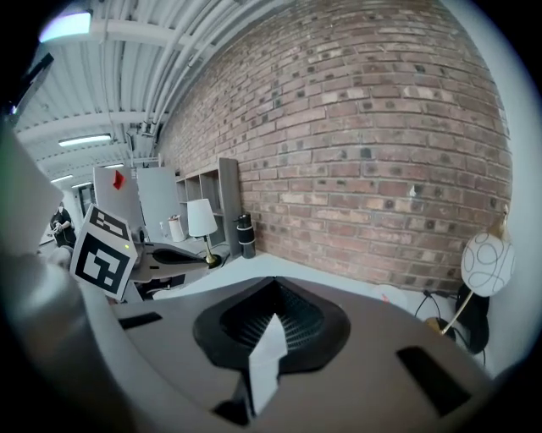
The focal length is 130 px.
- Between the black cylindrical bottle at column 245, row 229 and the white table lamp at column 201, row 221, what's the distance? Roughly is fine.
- About 0.23 m
